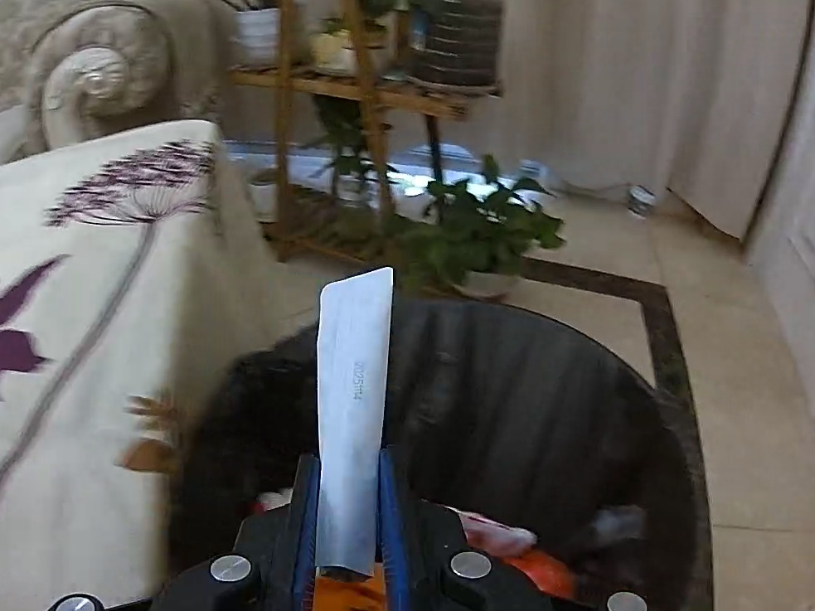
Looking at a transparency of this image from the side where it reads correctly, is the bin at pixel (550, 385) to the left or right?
Right.

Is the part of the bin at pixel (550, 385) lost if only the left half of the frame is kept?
Yes.

